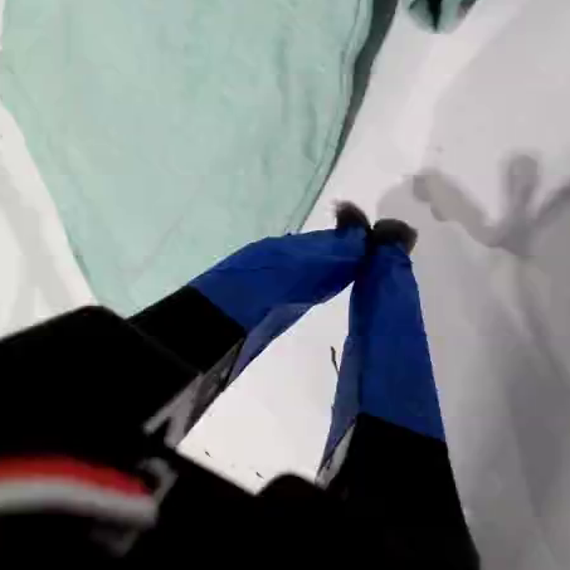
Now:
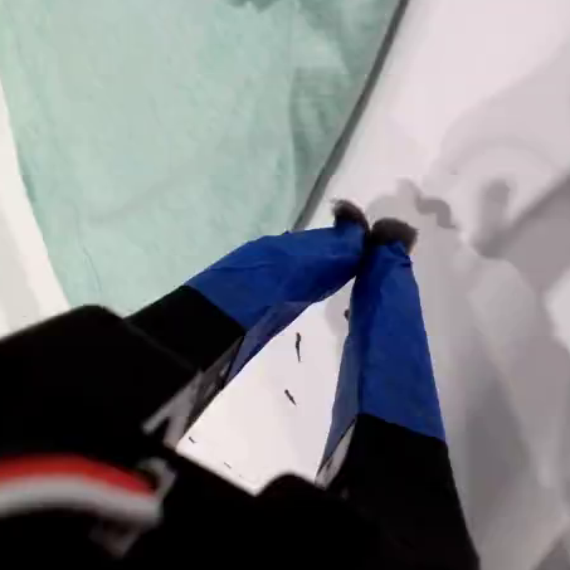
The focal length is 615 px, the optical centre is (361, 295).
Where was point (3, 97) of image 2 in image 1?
[48, 197]
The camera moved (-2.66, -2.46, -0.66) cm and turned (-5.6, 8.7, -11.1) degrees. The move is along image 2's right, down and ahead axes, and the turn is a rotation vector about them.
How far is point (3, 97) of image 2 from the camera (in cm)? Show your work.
Match in image 1: (48, 197)
Lens distortion: small
Corrected for the turn = (48, 197) rotated by (5.6, -8.7, 11.1) degrees = (-56, 46)
Parallax in x = -56 - 3 = -59 px
Pixels from centre = -56 - 361 = -417 px
Depth = (focal length × move right - pixels from centre × move ahead) / parallax = (615 × (-2.66) - (-417) × (-0.66)) / (-59) = (-1635.9 - 275.22) / (-59) = -1911.12 / (-59) = 32.4 cm
